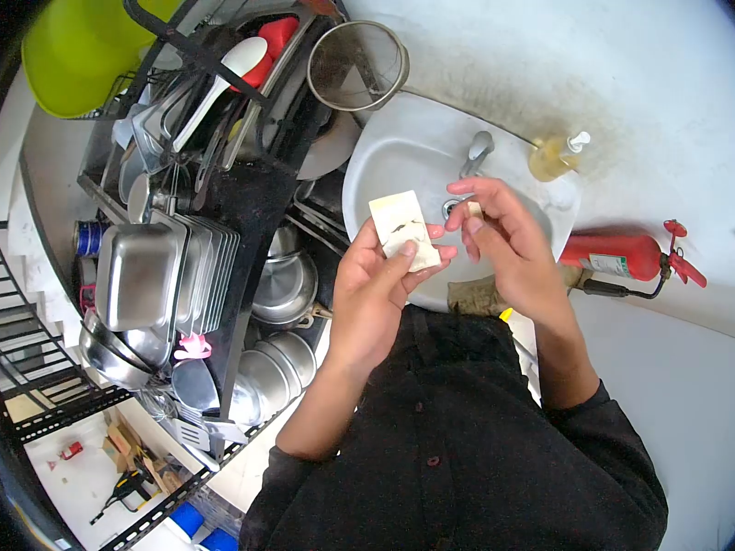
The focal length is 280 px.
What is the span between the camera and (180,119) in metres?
0.281

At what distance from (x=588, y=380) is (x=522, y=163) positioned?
1.524ft

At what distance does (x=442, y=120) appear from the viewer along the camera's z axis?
56.2 cm

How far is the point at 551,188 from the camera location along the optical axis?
0.502 m

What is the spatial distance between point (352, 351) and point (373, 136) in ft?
1.710

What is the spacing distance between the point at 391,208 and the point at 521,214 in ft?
0.352

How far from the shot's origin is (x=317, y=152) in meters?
0.854

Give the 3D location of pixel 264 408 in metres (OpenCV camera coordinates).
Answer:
(-0.304, 0.383, 0.718)

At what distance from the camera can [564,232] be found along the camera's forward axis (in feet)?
1.636

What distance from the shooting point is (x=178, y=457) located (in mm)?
2060

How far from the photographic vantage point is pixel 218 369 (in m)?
0.460

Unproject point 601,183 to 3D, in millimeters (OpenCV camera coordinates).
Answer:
(536, -218, 457)

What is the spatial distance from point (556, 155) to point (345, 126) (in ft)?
2.026

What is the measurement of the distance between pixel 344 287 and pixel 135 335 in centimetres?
52.5

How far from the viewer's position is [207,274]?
39.1cm

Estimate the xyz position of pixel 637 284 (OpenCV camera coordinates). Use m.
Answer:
(0.645, 0.018, 0.443)

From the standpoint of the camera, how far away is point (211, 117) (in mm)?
298

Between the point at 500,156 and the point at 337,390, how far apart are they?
0.556 m
